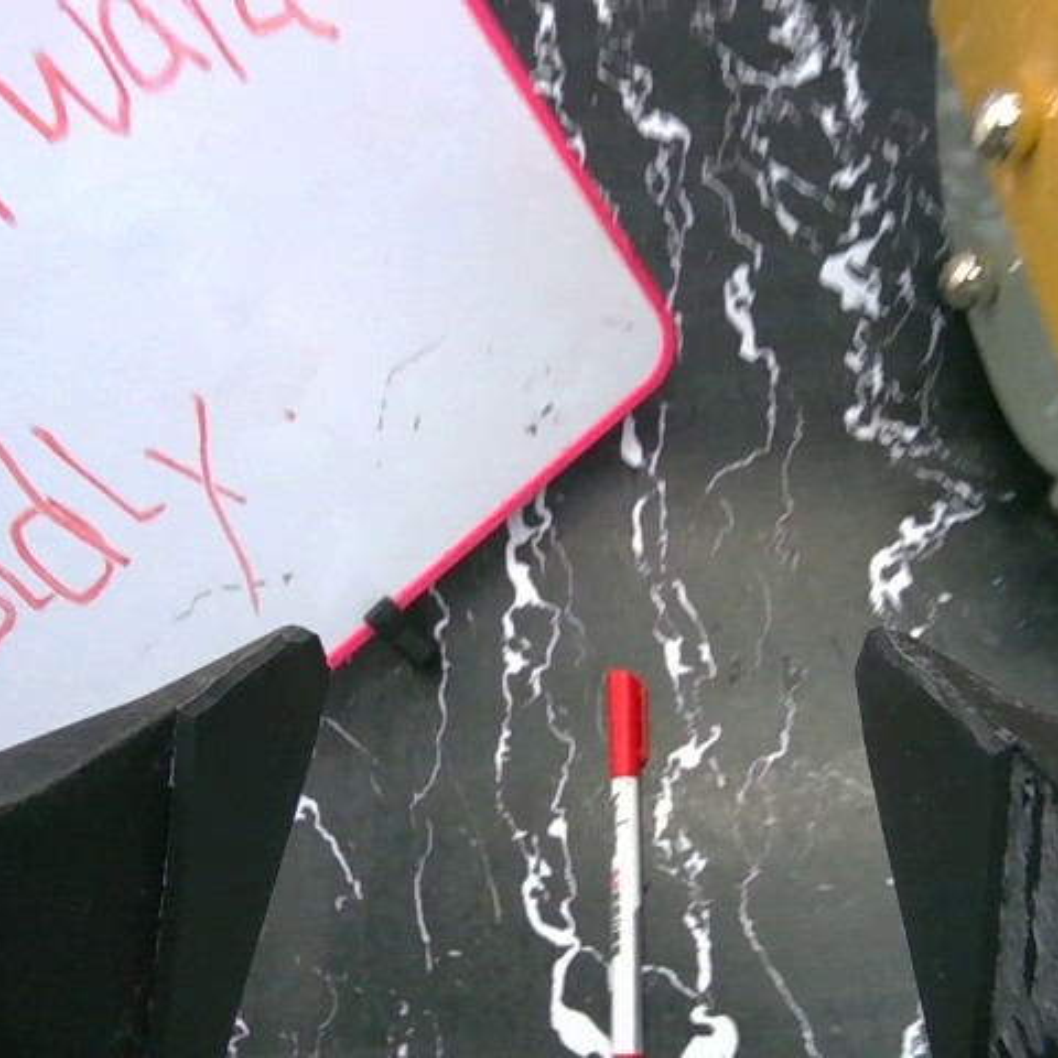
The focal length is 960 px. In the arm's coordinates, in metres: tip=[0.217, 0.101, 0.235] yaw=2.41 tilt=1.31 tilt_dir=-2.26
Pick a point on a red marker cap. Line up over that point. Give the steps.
Red marker cap: pixel (624, 693)
Where the gripper would land: (707, 841)
Gap right in the picture ~ -0.030 m
Gap up in the picture ~ 0.055 m
Picture right, in the arm's axes = (cos(yaw), sin(yaw)) = (cos(2.41), sin(2.41)) = (-0.744, 0.668)
Picture up, in the arm's axes = (-sin(yaw), cos(yaw)) = (-0.668, -0.744)
Move = gap right * picture right + gap up * picture up = -0.030 * (-0.744, 0.668) + 0.055 * (-0.668, -0.744) = (-0.014, -0.061) m
Target = tip + move = (0.217, 0.101) + (-0.014, -0.061) = (0.203, 0.040) m
Distance to move = sqrt((-0.014)**2 + (-0.061)**2) = 0.063 m
Lined up to begin with (within 0.02 m)? 0.063 >= 0.02, so no
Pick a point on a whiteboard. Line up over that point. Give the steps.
Whiteboard: pixel (157, 353)
Where the gripper would land: (707, 841)
Gap right in the picture ~ -0.166 m
Gap up in the picture ~ 0.143 m
Picture right, in the arm's axes = (cos(yaw), sin(yaw)) = (cos(2.41), sin(2.41)) = (-0.744, 0.668)
Picture up, in the arm's axes = (-sin(yaw), cos(yaw)) = (-0.668, -0.744)
Move = gap right * picture right + gap up * picture up = -0.166 * (-0.744, 0.668) + 0.143 * (-0.668, -0.744) = (0.028, -0.217) m
Target = tip + move = (0.217, 0.101) + (0.028, -0.217) = (0.245, -0.116) m
Distance to move = sqrt(0.028**2 + (-0.217)**2) = 0.219 m
Lined up to begin with (within 0.02 m)? 0.219 >= 0.02, so no
